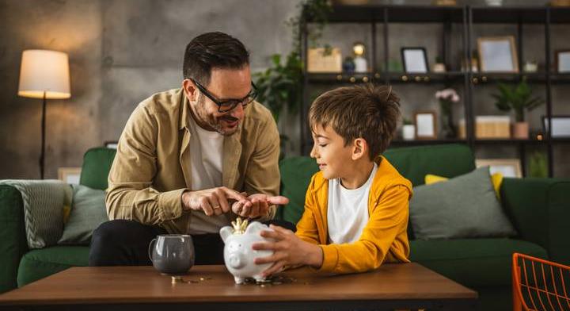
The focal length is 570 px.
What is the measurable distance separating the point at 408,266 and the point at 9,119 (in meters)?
4.01

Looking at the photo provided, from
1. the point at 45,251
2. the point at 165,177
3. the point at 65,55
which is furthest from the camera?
the point at 65,55

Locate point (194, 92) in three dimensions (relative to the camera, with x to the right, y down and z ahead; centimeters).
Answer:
(-29, -20, 182)

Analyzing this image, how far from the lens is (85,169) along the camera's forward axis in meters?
2.98

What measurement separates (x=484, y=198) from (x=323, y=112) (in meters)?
1.39

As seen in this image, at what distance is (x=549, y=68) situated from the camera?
4.58 metres

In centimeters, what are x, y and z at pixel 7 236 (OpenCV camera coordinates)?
(-118, 34, 240)

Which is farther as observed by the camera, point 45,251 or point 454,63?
point 454,63

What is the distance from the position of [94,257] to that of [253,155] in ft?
2.22

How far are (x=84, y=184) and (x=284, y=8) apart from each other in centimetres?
248

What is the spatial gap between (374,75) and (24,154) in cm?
285

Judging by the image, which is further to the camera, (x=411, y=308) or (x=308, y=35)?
(x=308, y=35)

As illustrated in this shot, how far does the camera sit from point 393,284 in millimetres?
1138

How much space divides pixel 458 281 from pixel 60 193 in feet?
6.08

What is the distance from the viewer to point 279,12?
4.72 metres

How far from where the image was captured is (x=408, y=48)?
4.76 metres

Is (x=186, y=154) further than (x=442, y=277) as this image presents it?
Yes

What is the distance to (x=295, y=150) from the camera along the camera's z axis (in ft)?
15.4

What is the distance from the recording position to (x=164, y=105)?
194 centimetres

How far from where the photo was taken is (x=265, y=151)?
2.03 m

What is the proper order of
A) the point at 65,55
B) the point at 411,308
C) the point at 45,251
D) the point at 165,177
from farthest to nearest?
1. the point at 65,55
2. the point at 45,251
3. the point at 165,177
4. the point at 411,308

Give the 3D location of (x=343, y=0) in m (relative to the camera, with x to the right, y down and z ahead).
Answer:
(0.47, -1.22, 4.46)

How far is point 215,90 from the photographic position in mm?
1719
